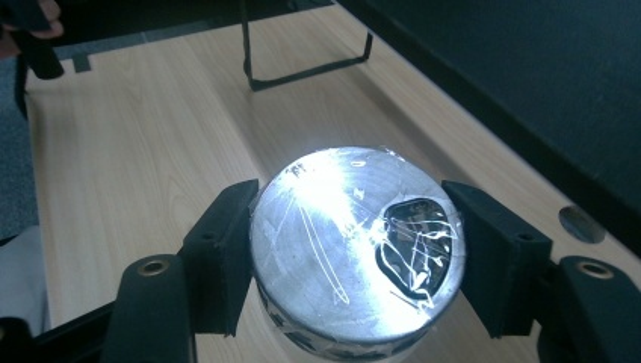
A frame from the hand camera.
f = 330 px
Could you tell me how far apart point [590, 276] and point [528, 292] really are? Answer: 0.013 m.
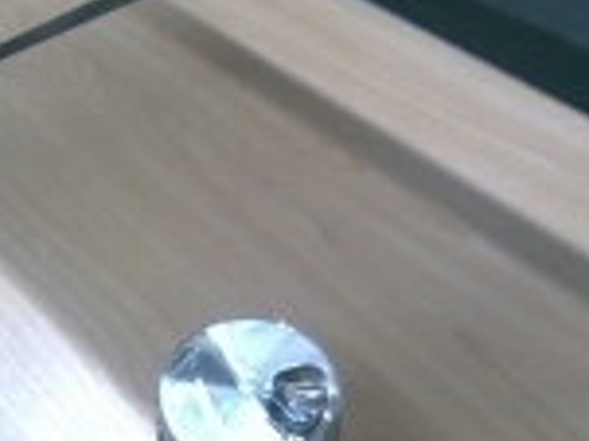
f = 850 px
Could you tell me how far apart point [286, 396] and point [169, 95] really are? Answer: 0.354 m.
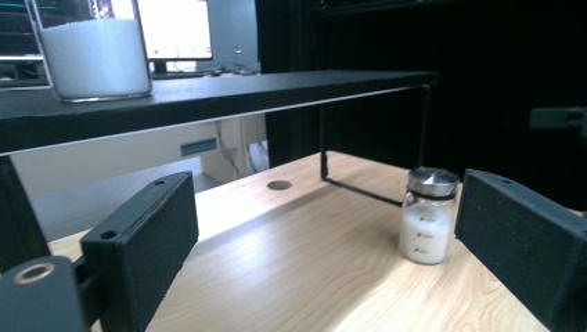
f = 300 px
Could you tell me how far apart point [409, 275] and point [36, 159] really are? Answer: 1.623 m.
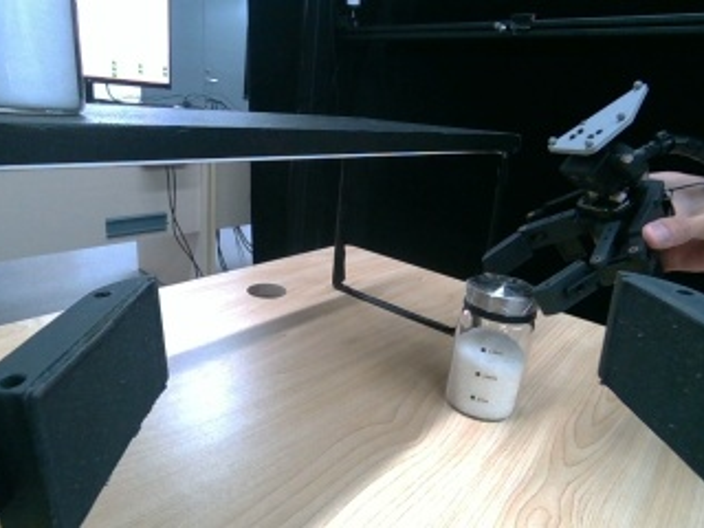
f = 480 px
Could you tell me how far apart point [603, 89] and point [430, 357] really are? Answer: 0.988 m.
